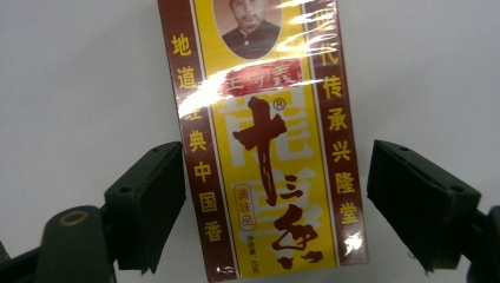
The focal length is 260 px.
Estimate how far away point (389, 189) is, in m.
0.079
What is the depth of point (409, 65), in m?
0.106
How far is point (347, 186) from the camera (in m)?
0.085
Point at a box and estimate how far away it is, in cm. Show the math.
Location: (256, 59)
Opposite edges: (183, 142), (350, 119)
Apparent size = √((350 - 183)² + (142 - 119)²) = 169 px
True size ≈ 5.6 cm
Depth = focal length · true size / apparent size = 260 · 5.6 / 169 = 8.6 cm
